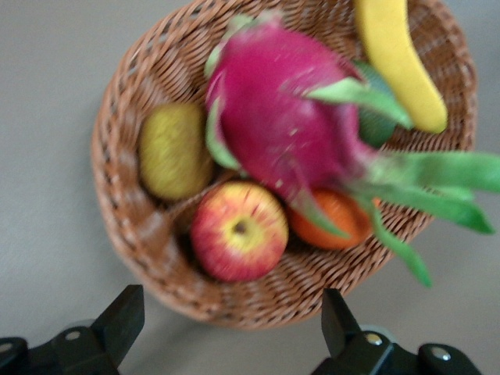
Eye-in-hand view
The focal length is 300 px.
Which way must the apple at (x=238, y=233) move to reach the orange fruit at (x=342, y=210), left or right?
Right

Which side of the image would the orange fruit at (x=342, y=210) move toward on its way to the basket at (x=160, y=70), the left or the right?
Left

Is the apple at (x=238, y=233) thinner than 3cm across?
No

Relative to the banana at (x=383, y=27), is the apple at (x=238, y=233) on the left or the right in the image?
Left

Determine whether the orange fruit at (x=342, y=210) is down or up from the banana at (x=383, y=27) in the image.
Down

